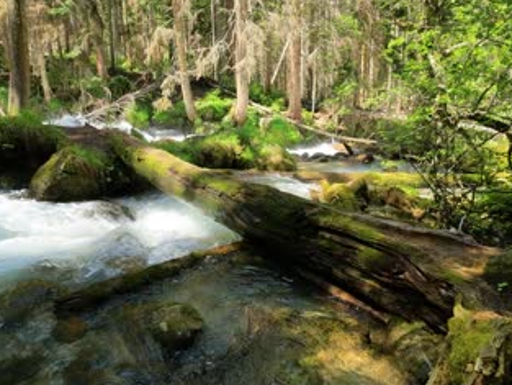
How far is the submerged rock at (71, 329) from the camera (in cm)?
430.9
